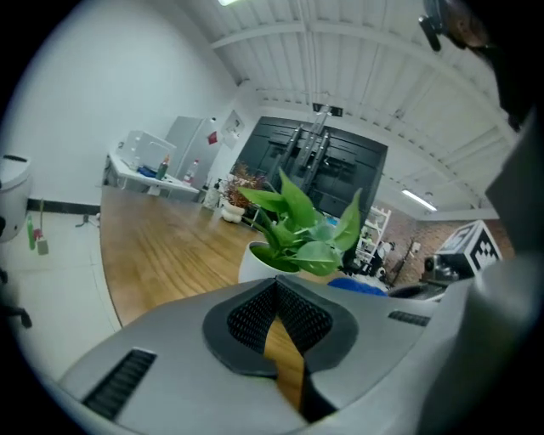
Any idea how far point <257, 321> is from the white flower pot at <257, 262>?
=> 95 millimetres
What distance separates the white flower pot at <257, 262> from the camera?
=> 166 millimetres
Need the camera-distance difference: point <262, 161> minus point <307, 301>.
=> 945 millimetres
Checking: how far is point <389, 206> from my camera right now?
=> 3103 millimetres
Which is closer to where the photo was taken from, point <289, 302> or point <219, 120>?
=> point <289, 302>
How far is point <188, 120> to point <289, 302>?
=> 1889 millimetres
